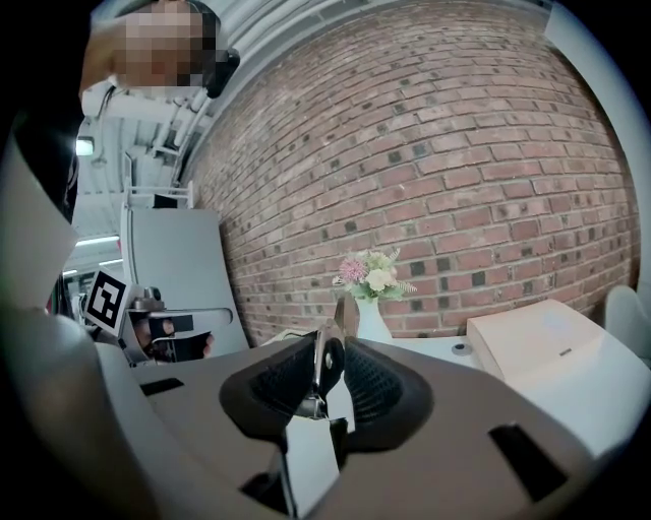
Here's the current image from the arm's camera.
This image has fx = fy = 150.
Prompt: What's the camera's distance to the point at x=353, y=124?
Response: Around 17.6 in.

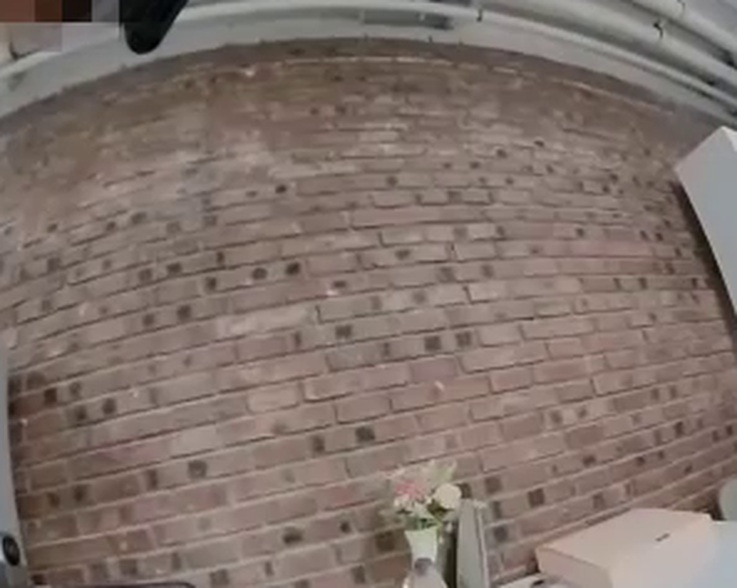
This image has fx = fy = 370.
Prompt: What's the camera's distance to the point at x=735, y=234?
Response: Around 39.8 in.

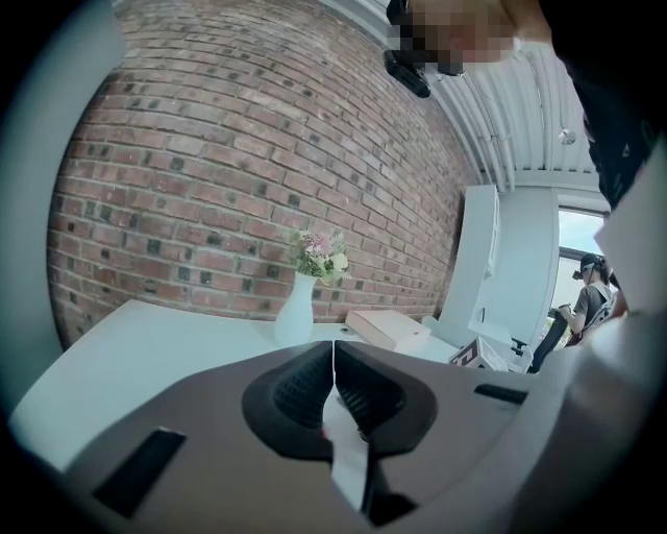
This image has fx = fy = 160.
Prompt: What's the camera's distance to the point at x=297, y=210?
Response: Around 19.6 in.

